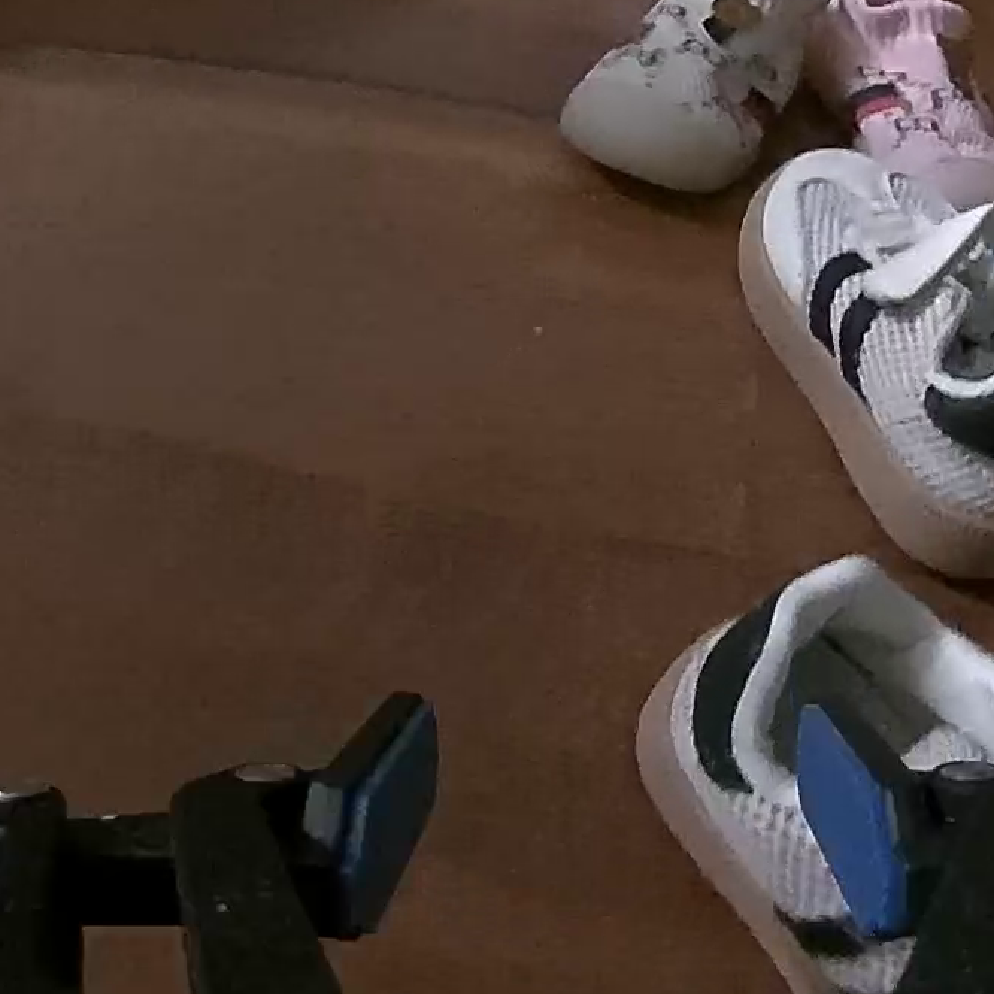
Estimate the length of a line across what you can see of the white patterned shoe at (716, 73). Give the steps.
Physical span ~ 5.8 cm
Opposite edges: (645, 16), (768, 115)
Span in the image = sqrt((768 - 645)**2 + (115 - 16)**2) = 158 px
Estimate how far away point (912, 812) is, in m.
0.099
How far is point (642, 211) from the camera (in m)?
0.379
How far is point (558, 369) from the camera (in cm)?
32.4
